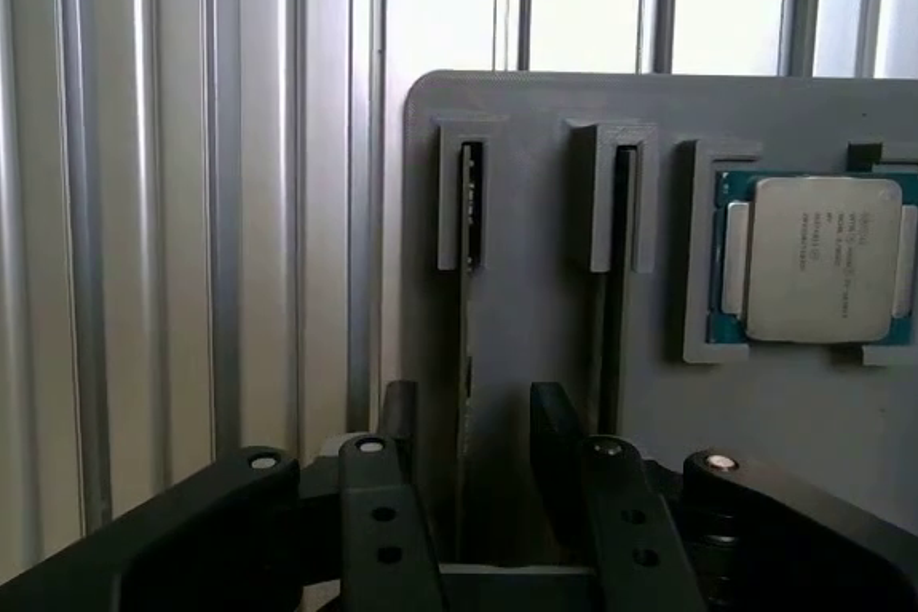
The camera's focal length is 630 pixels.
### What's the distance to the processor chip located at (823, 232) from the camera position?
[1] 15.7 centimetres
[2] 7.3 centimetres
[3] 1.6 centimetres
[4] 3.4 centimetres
[1] 15.7 centimetres

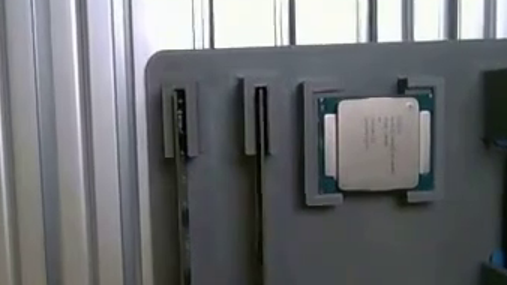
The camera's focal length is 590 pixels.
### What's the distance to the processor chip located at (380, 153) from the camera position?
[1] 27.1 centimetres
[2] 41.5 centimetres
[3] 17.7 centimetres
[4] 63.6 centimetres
[1] 27.1 centimetres

